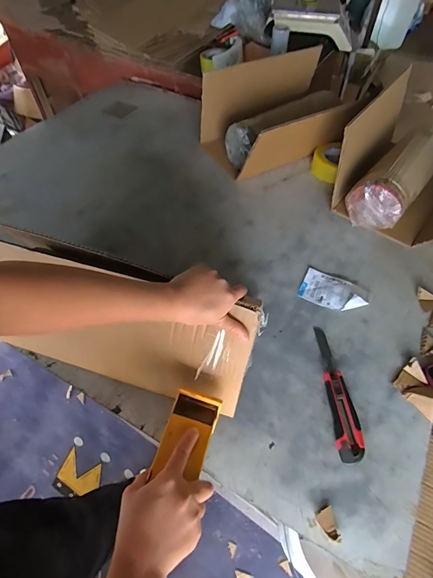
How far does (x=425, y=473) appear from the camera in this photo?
0.47 meters

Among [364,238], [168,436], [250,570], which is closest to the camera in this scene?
[168,436]

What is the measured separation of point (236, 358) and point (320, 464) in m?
0.20

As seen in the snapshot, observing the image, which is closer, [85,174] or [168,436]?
[168,436]

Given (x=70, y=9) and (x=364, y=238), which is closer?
(x=364, y=238)

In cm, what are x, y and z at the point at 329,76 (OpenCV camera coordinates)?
(48.1, -90.0, 138.7)

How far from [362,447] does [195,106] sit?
1021 mm

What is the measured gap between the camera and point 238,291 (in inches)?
17.29

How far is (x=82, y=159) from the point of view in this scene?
0.89 meters

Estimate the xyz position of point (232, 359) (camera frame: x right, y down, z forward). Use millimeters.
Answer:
(22, 98, 453)

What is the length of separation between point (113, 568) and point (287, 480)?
10.25 inches

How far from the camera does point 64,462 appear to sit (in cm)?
115.0

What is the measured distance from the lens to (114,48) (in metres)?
1.12

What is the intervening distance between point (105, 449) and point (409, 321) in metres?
1.08

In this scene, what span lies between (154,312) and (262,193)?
56.3cm

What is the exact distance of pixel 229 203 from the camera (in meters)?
0.81

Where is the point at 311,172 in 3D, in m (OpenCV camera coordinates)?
(0.255, -0.313, 0.879)

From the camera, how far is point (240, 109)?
0.93 meters

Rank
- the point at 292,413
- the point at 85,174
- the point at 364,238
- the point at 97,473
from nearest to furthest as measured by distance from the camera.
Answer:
the point at 292,413 < the point at 364,238 < the point at 85,174 < the point at 97,473

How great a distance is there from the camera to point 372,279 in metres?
0.67

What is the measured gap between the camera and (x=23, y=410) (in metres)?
1.23

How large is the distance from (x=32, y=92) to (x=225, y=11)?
1321 mm

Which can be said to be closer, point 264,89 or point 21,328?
point 21,328
